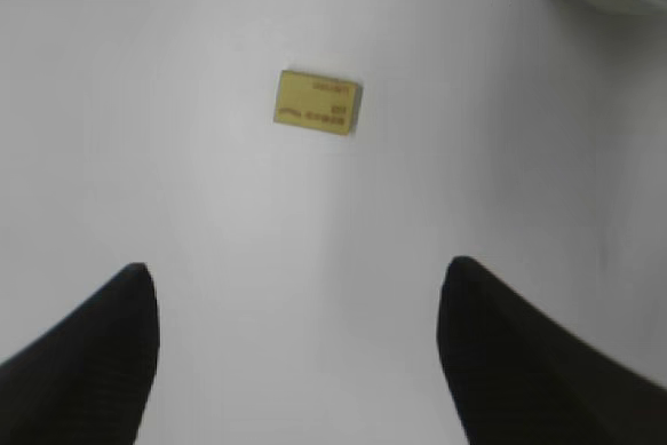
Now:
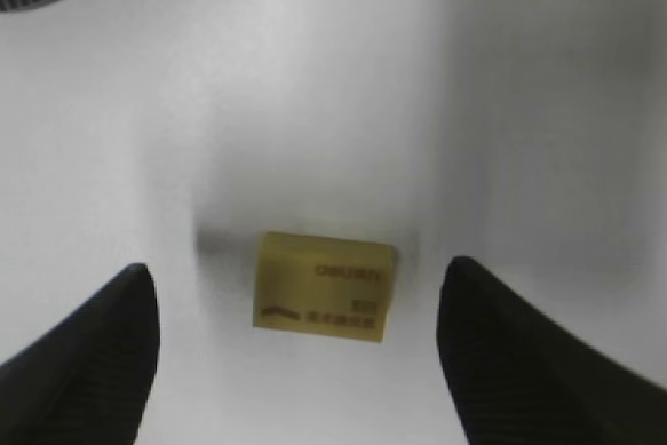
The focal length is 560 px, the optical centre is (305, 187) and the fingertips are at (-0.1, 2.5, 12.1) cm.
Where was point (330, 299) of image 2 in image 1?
[319, 104]
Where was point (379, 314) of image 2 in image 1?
[347, 115]
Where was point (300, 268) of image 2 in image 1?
[303, 84]
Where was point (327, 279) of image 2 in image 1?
[318, 91]
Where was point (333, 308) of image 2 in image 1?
[321, 110]
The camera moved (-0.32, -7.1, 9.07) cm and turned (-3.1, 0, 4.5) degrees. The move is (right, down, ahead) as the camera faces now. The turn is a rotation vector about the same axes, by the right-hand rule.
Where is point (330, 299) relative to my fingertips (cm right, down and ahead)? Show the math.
In image 1: (319, 104)
Lens distortion: small
Corrected for the turn = (319, 104) rotated by (3.1, 0, -4.5) degrees = (311, 72)
Shift in y = 72 - 299 = -227 px
Pixels from centre = 72 - 187 = -115 px
Depth = (focal length · move down - pixels from centre · move ahead) / shift = (560 · (-7.1) - (-115) · 9.07) / (-227) = (-3976 - (-1043.05)) / (-227) = -2932.95 / (-227) = 12.9 cm
Right of the camera = (x - centre x) · depth / focal length = (330 - 305) · 12.9 / 560 = 0.6 cm
Down from the camera = (y - centre y) · depth / focal length = (299 - 187) · 12.9 / 560 = 2.6 cm
Offset = (right, down, depth) - fingertips = (0.6, 2.6, 12.9) - (-0.1, 2.5, 12.1) = (0.7, 0.1, 0.8) cm
Between the fingers? maybe
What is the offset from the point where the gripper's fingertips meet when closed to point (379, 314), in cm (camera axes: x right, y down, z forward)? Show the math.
In image 1: (347, 115)
Lens distortion: small
Corrected for the turn = (347, 115) rotated by (3.1, 0, -4.5) degrees = (340, 81)
Shift in y = 81 - 314 = -233 px
Pixels from centre = 81 - 187 = -106 px
Depth = (focal length · move down - pixels from centre · move ahead) / shift = (560 · (-7.1) - (-106) · 9.07) / (-233) = (-3976 - (-961.42)) / (-233) = -3014.58 / (-233) = 12.9 cm
Right of the camera = (x - centre x) · depth / focal length = (379 - 305) · 12.9 / 560 = 1.7 cm
Down from the camera = (y - centre y) · depth / focal length = (314 - 187) · 12.9 / 560 = 2.9 cm
Offset = (right, down, depth) - fingertips = (1.7, 2.9, 12.9) - (-0.1, 2.5, 12.1) = (1.8, 0.4, 0.8) cm
Between the fingers? maybe
